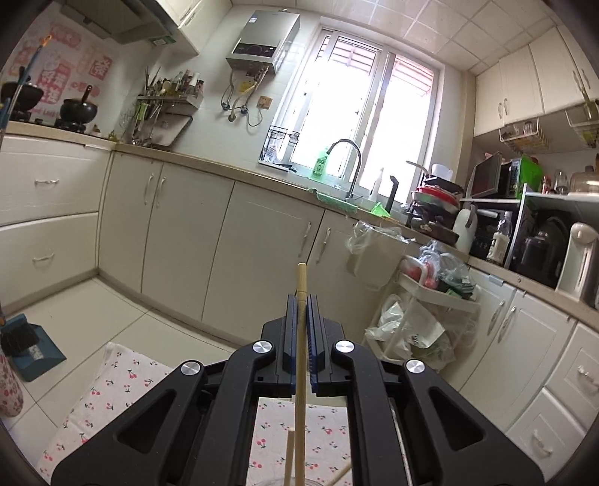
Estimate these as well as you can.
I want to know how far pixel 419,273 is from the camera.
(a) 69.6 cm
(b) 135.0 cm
a

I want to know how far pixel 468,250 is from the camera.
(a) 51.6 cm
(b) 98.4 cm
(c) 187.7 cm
b

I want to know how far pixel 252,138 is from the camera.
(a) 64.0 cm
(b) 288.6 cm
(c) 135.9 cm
c

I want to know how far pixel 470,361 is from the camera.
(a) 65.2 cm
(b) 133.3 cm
a

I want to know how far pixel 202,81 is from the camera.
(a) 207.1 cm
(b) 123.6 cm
b

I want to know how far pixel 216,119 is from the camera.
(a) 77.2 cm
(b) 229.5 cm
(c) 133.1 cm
c

